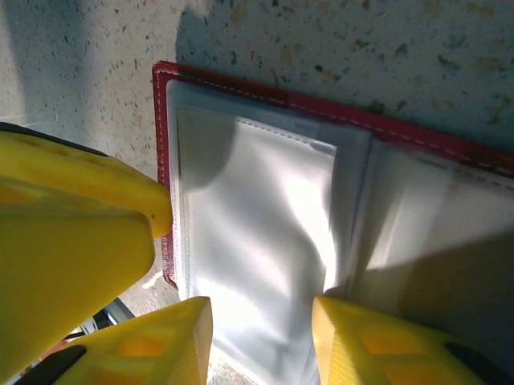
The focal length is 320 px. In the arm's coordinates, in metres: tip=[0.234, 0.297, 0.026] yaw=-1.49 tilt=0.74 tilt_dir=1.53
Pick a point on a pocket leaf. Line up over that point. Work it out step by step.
Pocket leaf: pixel (257, 217)
Going straight down, the gripper lands at: (283, 296)
Error right in the image ≈ -0.010 m
Error up in the image ≈ 0.025 m
Image right, in the arm's axes = (cos(yaw), sin(yaw)) = (cos(-1.49), sin(-1.49)) = (0.081, -0.997)
Image up, in the arm's axes = (-sin(yaw), cos(yaw)) = (0.997, 0.081)
Move = error right × image right + error up × image up = -0.010 × (0.081, -0.997) + 0.025 × (0.997, 0.081) = (0.024, 0.012) m
Goal = tip + move = (0.234, 0.297) + (0.024, 0.012) = (0.258, 0.309) m
Distance to move = √(0.024² + 0.012²) = 0.027 m
Lined up before the move (within 0.02 m)? 0.027 ≥ 0.02, so no
